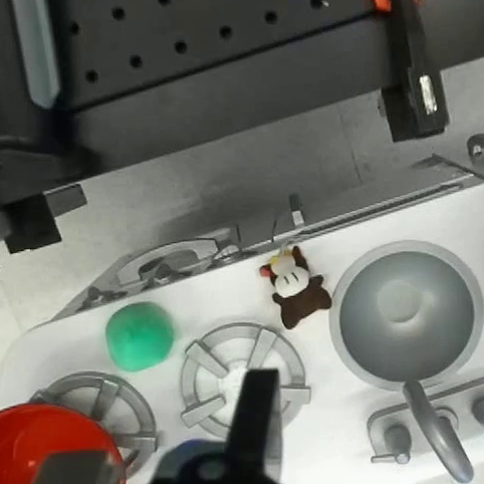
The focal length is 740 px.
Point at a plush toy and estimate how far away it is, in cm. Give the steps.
Location: (299, 294)
Edges: (280, 254), (310, 314)
Span in the image = √((310 - 280)² + (314 - 254)²) = 67 px
Real span ≈ 6.7 cm
Depth = focal length · real span / span in the image = 740 · 6.7 / 67 = 74.0 cm
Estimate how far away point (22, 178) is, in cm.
40.2
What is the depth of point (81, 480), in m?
0.108
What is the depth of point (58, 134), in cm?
41.0
